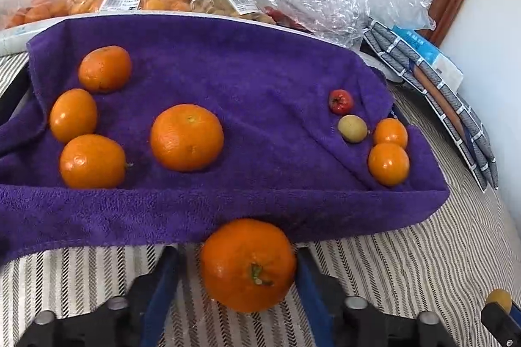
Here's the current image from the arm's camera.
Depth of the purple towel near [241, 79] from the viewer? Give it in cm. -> 21.2
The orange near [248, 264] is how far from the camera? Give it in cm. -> 9.6
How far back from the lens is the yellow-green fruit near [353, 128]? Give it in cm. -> 18.8
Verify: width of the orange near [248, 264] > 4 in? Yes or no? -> No.
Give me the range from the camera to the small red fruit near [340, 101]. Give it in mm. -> 210
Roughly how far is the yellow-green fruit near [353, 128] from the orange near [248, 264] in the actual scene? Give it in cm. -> 14.8
